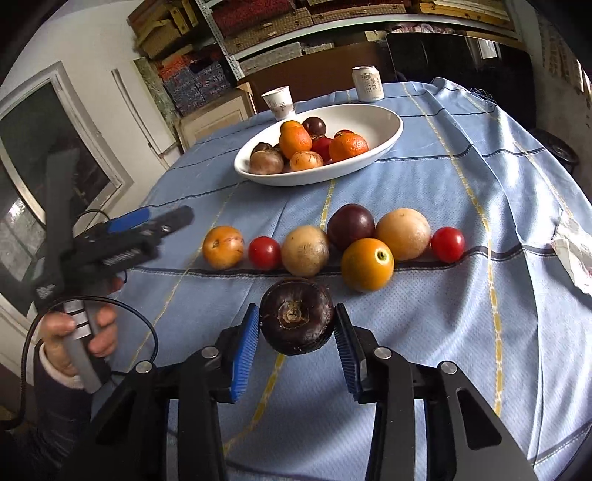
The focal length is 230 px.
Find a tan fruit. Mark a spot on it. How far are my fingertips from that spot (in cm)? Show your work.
Where the fingertips would meet: at (299, 315), depth ≈ 12.9 cm
Tan fruit: at (305, 251), depth ≈ 17.1 cm
Ahead = object depth − fingertip depth = 17.1 − 12.9 = 4.2 cm
Right of the fingertips ≈ 0.5 cm
Down from the fingertips ≈ -3.7 cm
Straight-line distance = √(ahead² + right² + down²) = √(4.2² + 0.5² + (-3.7)²) = 5.6 cm
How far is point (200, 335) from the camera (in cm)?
18.0
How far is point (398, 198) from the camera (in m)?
0.21
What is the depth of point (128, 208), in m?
1.14
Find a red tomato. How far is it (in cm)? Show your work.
Location: (263, 253)
Edge pixels: (263, 236), (265, 270)
Size in the image = √((265 − 263)² + (270 − 236)²) = 34 px
True size ≈ 3.0 cm
Distance = focal length × true size ÷ size in the image = 230 × 3.0 ÷ 34 = 20.3 cm
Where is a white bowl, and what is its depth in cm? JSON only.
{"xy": [384, 128], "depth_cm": 29.0}
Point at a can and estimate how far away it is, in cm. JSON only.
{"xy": [367, 84], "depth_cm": 39.6}
